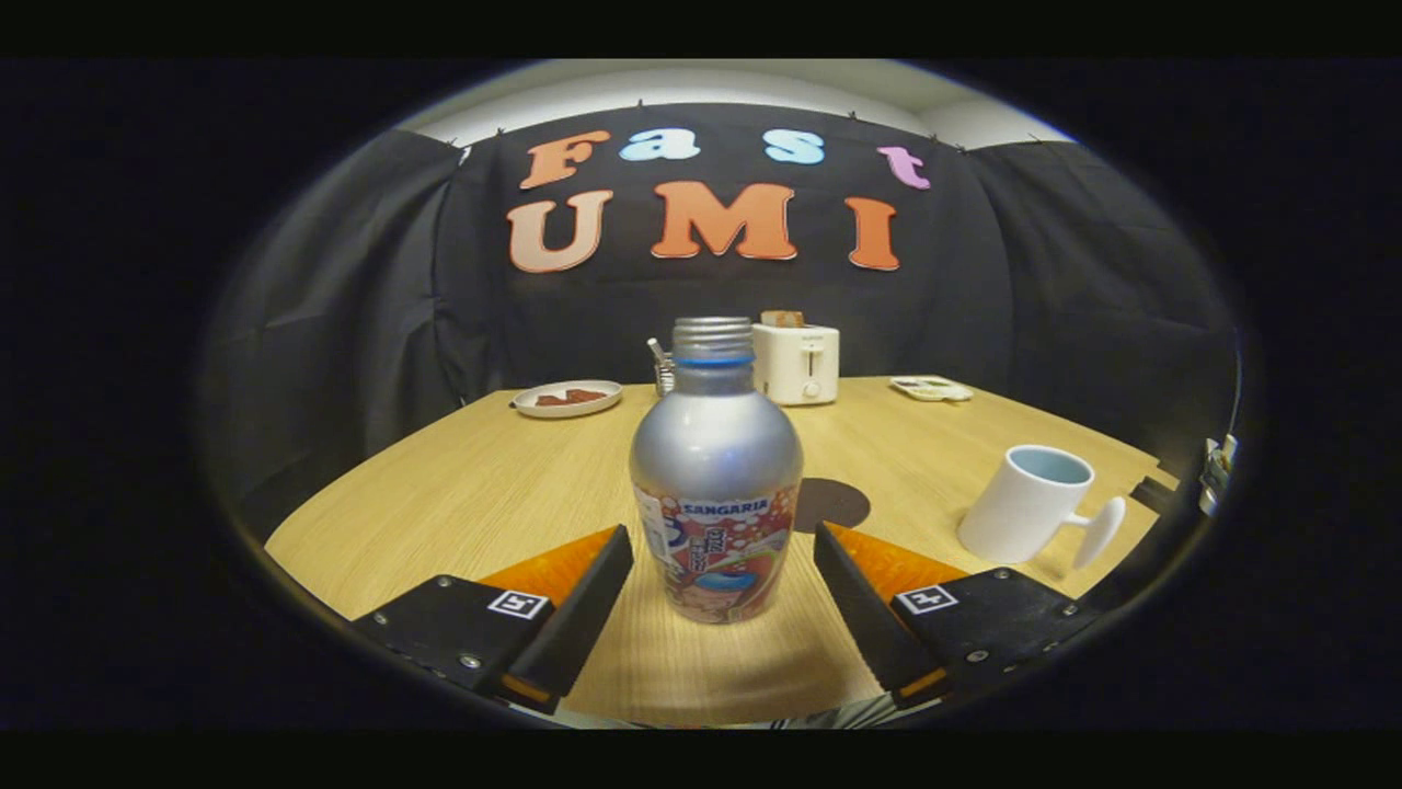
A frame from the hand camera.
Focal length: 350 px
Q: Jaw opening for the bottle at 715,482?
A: 6.3 centimetres
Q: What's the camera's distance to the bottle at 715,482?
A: 11.3 centimetres
